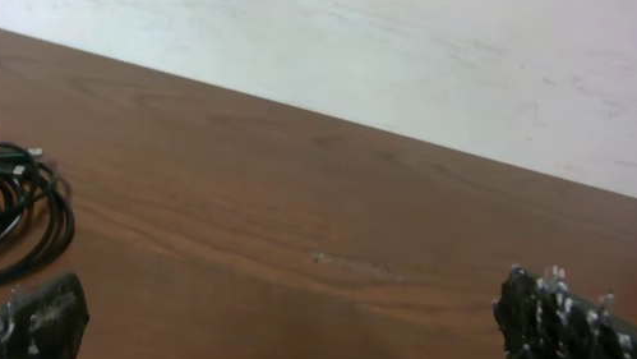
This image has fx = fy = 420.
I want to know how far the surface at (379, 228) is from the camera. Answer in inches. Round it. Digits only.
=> 17
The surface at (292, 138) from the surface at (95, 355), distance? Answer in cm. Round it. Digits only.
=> 35
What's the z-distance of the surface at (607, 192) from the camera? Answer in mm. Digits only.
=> 645
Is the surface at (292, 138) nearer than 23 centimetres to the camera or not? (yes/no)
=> No.
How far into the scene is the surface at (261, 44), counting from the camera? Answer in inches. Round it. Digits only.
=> 23
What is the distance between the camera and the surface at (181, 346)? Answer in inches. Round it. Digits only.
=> 10
